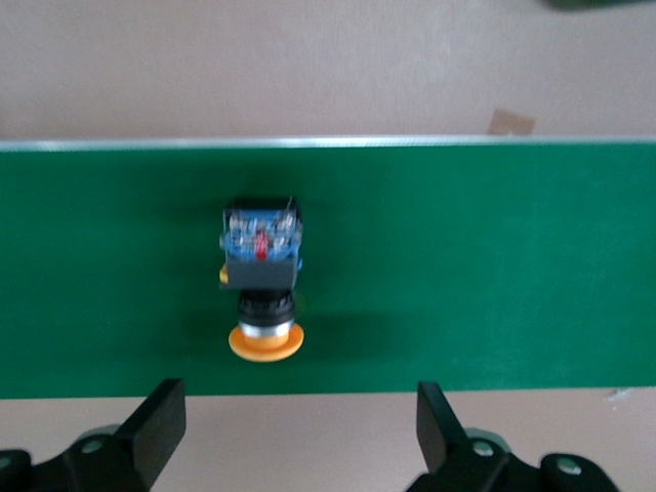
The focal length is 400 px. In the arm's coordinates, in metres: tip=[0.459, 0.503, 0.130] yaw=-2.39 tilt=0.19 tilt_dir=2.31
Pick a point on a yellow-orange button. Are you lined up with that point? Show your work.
Yellow-orange button: pixel (262, 277)
Where the gripper would land: (310, 321)
Error right in the picture ≈ -0.019 m
Error up in the picture ≈ 0.040 m
Picture right, in the arm's axes = (cos(yaw), sin(yaw)) = (cos(-2.39), sin(-2.39)) = (-0.731, -0.683)
Picture up, in the arm's axes = (-sin(yaw), cos(yaw)) = (0.683, -0.731)
Move = error right × picture right + error up × picture up = -0.019 × (-0.731, -0.683) + 0.040 × (0.683, -0.731) = (0.041, -0.016) m
New position = tip + move = (0.459, 0.503) + (0.041, -0.016) = (0.500, 0.487) m
Distance to move = √(0.041² + (-0.016)²) = 0.044 m
Lined up (within 0.02 m)? 0.044 ≥ 0.02, so no
